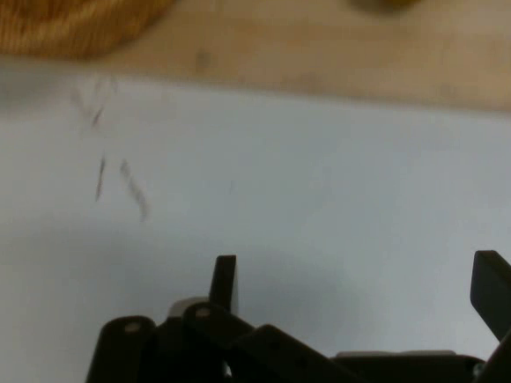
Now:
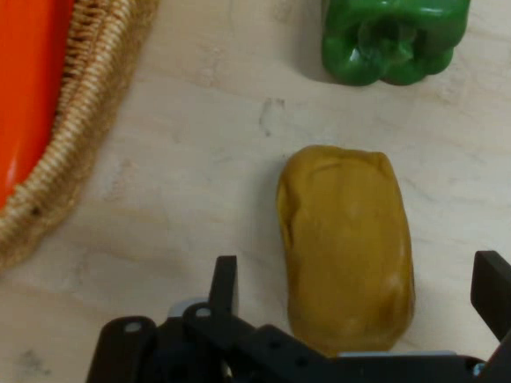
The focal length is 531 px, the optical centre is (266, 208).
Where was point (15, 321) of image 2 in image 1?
[188, 44]
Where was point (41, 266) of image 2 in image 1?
[194, 10]
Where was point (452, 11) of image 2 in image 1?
out of view
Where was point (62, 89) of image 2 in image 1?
out of view
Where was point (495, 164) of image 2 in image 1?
out of view
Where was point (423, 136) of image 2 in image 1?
out of view
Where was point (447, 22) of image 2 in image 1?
out of view
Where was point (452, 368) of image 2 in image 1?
on the gripper
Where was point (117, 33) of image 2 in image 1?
out of view
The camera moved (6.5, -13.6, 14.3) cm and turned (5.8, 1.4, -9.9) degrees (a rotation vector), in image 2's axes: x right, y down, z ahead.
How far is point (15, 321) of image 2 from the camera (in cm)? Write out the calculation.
Match in image 1: (188, 44)
Lens distortion: small
With the camera's turn undone = (188, 44) rotated by (-5.8, -1.4, 9.9) degrees = (201, 89)
Shift in y = 89 − 321 = -232 px
Pixels from centre = 89 − 208 = -119 px
Depth = (focal length × move down − pixels from centre × move ahead) / shift = (531 × (-13.6) − (-119) × 14.3) / (-232) = (-7221.6 − (-1701.7)) / (-232) = -5519.9 / (-232) = 23.8 cm
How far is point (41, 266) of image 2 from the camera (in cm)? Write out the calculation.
Match in image 1: (194, 10)
Lens distortion: small
With the camera's turn undone = (194, 10) rotated by (-5.8, -1.4, 9.9) degrees = (213, 58)
Shift in y = 58 − 266 = -208 px
Pixels from centre = 58 − 208 = -150 px
Depth = (focal length × move down − pixels from centre × move ahead) / shift = (531 × (-13.6) − (-150) × 14.3) / (-208) = (-7221.6 − (-2145)) / (-208) = -5076.6 / (-208) = 24.4 cm
